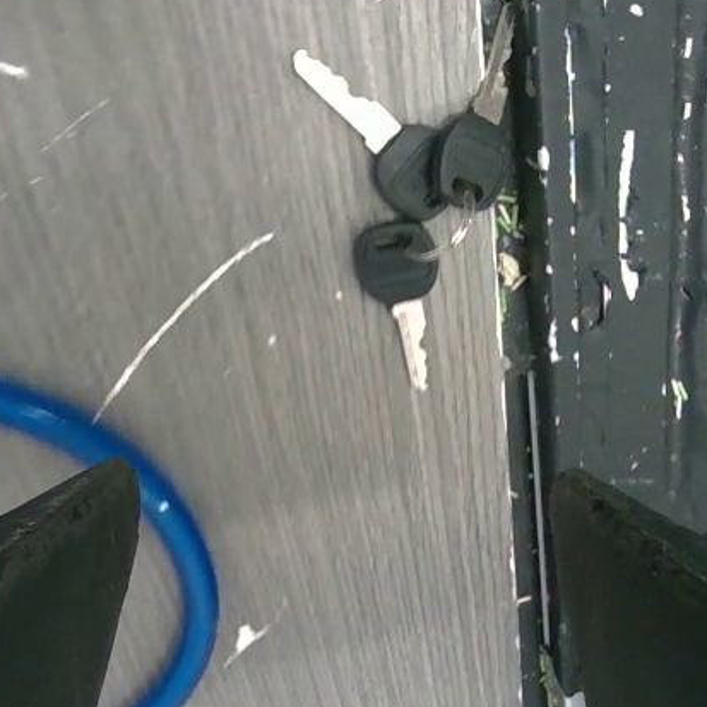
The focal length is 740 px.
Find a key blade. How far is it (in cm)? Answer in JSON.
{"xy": [365, 113], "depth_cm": 18.9}
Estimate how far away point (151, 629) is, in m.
0.252
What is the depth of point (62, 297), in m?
0.197
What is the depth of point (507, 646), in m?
0.287
